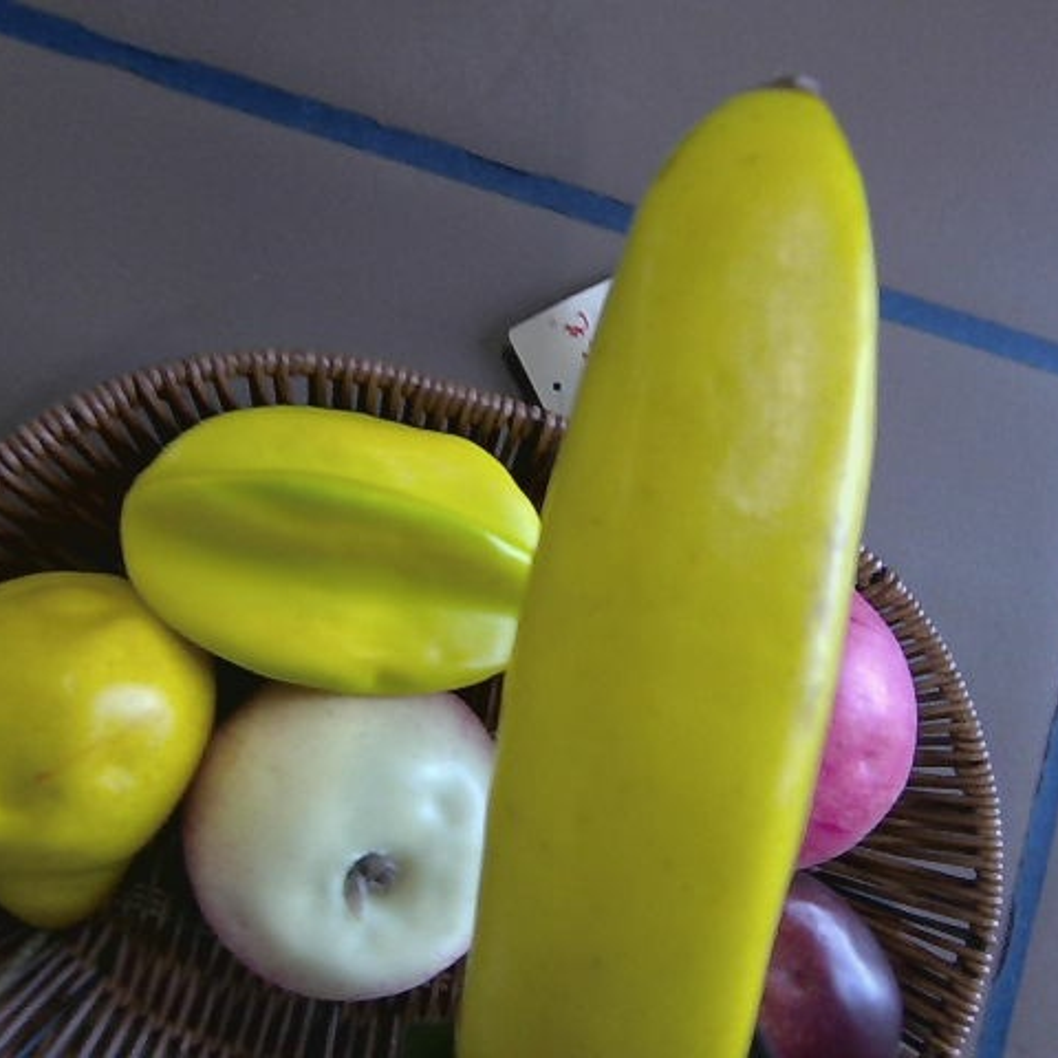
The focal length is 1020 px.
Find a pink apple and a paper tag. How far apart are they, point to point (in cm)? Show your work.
Pink apple: at (338, 805), depth ≈ 22.2 cm
Paper tag: at (549, 342), depth ≈ 30.7 cm
Gap across the image ≈ 12.7 cm
Depth gap = 30.7 - 22.2 = 8.5 cm
Distance = √(gap across the image² + depth gap²) = √(12.7² + 8.5²) = 15.3 cm
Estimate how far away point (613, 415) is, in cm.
10.5
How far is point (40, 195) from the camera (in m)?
0.291
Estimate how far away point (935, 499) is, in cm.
33.6
